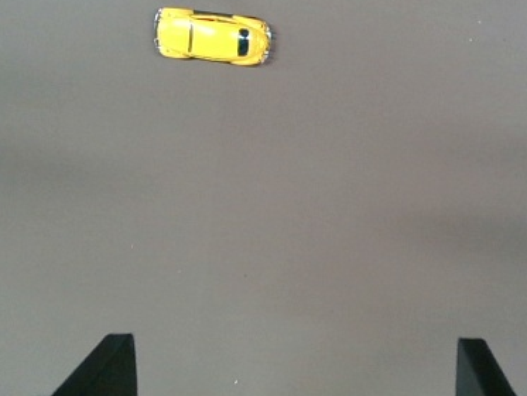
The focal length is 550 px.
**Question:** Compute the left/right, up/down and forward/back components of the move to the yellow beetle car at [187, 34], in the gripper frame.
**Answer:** left: 126mm, then up: 127mm, then forward: 366mm

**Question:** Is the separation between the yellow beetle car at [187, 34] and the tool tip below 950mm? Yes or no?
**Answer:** yes

